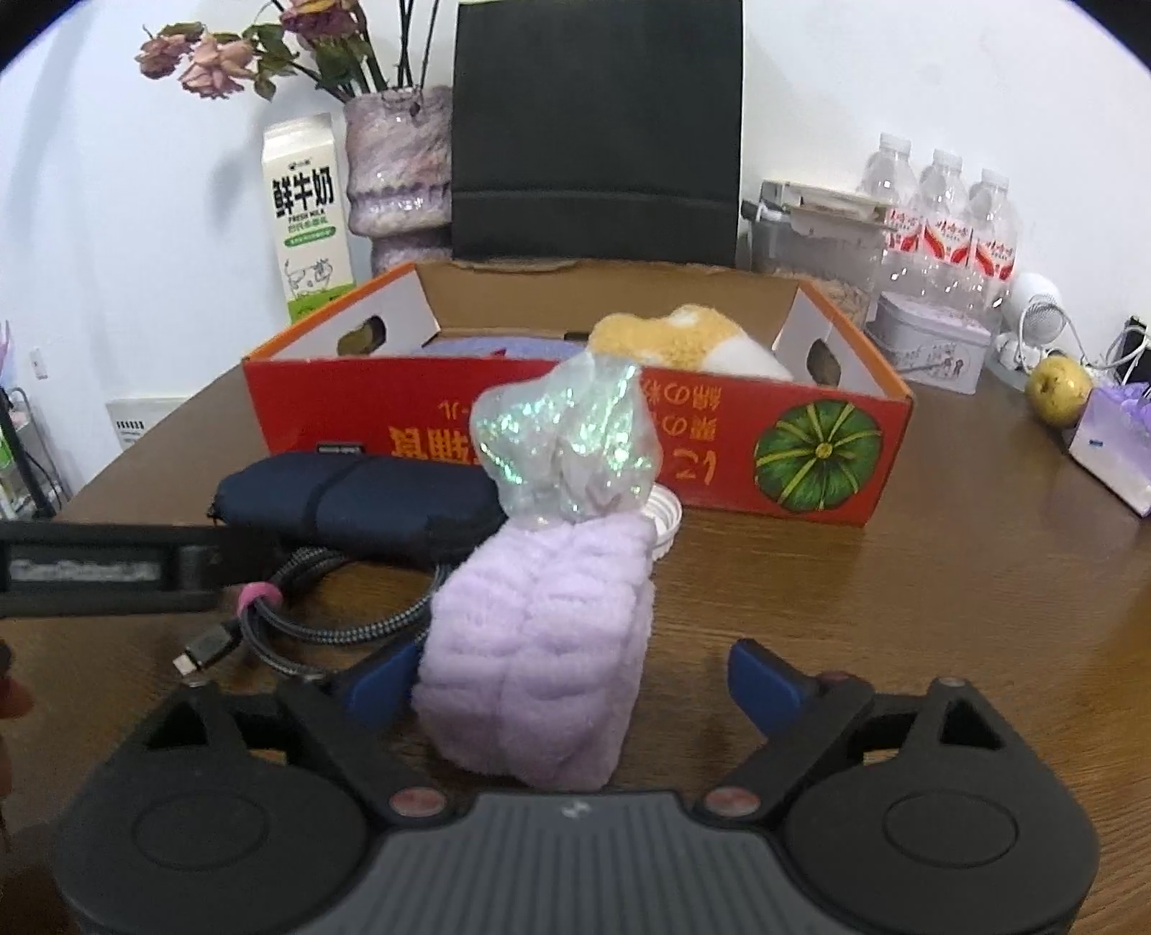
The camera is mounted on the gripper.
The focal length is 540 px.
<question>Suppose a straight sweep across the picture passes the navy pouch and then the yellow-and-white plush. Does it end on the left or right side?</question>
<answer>right</answer>
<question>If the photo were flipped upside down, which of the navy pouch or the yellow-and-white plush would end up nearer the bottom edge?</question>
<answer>the yellow-and-white plush</answer>
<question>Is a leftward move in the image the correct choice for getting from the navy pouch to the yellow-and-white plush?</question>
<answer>no</answer>
